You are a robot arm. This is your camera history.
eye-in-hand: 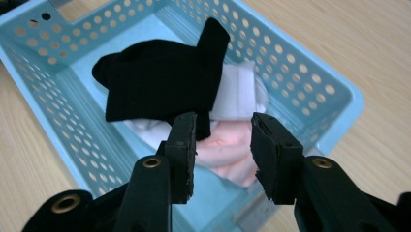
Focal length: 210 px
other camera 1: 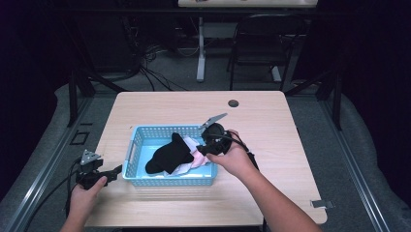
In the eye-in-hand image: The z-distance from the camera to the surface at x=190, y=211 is 21.3 cm.
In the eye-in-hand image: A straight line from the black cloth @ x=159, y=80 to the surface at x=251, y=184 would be 14.4 cm long.
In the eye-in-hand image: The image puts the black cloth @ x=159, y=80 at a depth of 22.8 cm.
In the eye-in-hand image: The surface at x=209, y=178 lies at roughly 22.4 cm from the camera.
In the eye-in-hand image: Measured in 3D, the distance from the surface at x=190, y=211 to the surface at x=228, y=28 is 20.5 cm.
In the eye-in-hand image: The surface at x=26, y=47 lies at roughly 23.3 cm from the camera.
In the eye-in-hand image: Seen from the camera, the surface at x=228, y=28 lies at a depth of 24.4 cm.
